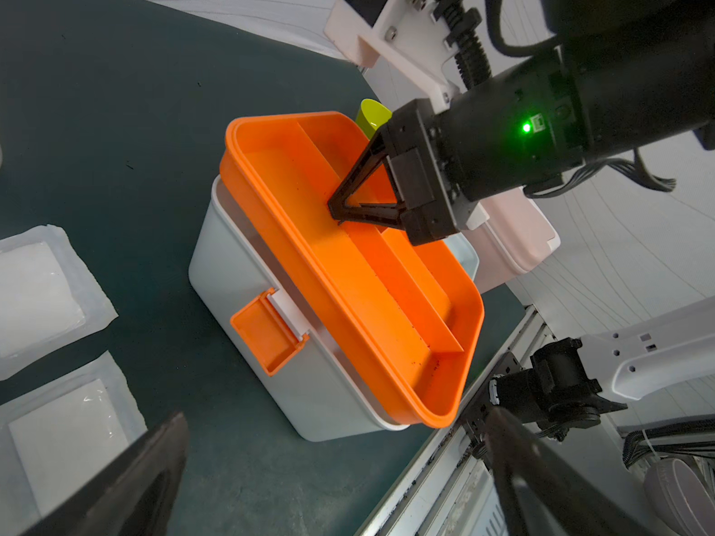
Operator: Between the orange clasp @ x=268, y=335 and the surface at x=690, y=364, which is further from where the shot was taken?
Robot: the surface at x=690, y=364
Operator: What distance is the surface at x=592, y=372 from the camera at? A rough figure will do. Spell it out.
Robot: thirty-seven centimetres
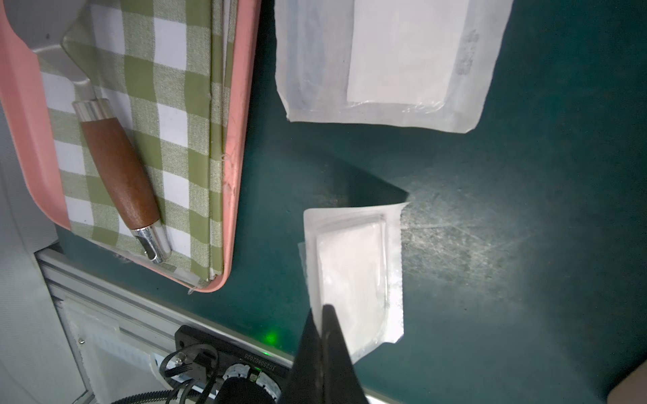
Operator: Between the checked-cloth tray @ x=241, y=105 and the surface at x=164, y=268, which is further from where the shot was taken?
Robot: the surface at x=164, y=268
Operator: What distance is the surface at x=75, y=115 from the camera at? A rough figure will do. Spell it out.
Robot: eighteen centimetres
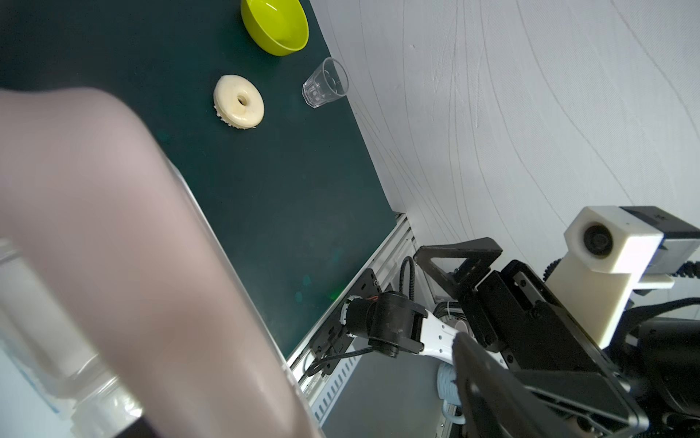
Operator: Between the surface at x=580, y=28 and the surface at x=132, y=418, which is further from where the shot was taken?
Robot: the surface at x=580, y=28
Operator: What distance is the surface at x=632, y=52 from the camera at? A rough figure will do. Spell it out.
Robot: thirty-three centimetres
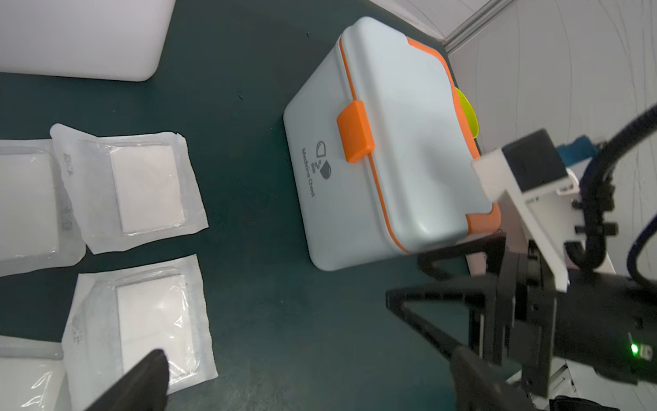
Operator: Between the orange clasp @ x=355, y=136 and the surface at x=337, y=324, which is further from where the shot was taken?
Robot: the surface at x=337, y=324
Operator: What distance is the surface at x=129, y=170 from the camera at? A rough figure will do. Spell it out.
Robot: twenty-five centimetres
